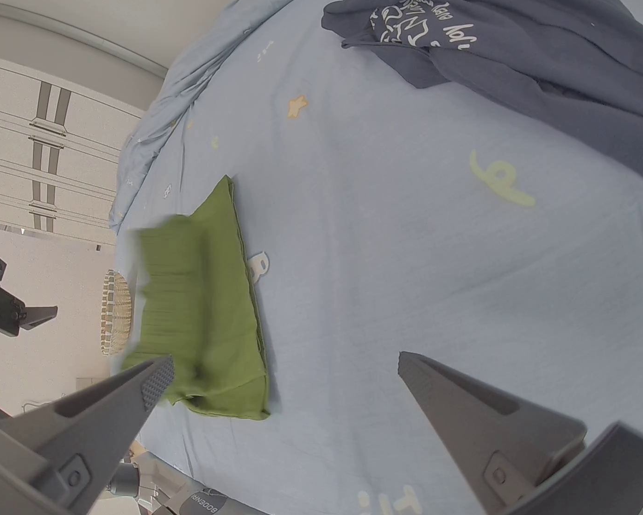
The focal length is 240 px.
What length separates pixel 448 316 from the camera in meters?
0.147

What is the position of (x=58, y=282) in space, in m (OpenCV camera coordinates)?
(-2.985, 0.354, 1.760)

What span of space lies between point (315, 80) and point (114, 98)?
131.2 cm

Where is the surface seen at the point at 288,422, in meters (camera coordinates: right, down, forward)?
(-0.026, 0.155, 0.201)

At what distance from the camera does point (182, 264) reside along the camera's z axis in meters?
0.279

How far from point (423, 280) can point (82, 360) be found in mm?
3472

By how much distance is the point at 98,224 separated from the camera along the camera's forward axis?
148.8cm

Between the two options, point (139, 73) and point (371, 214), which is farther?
point (139, 73)

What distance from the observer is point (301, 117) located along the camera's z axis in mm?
260

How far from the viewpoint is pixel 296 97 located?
0.890ft

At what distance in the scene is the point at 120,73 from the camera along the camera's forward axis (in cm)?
85.7

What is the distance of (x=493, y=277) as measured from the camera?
0.135m

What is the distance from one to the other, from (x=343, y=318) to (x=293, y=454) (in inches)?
5.59

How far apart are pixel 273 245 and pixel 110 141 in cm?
153.2

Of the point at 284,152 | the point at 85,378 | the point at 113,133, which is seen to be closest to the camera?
the point at 284,152

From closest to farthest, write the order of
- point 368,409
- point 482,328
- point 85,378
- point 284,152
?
point 482,328 → point 368,409 → point 284,152 → point 85,378

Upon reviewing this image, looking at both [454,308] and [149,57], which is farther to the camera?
[149,57]

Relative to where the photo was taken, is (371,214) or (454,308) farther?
(371,214)

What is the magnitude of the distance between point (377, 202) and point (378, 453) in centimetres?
19.1

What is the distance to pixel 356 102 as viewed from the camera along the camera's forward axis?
21.6 centimetres

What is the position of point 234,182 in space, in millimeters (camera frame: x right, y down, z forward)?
(-126, -109, 324)

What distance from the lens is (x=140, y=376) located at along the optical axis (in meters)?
0.064

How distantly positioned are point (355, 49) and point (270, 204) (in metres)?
0.211
